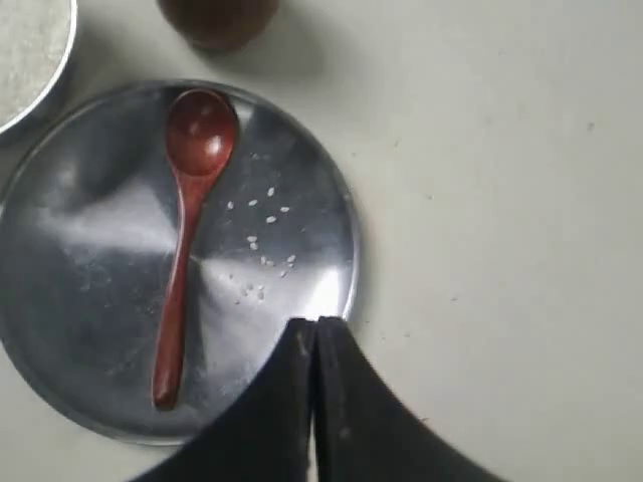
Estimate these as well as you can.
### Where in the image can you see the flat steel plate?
81,252

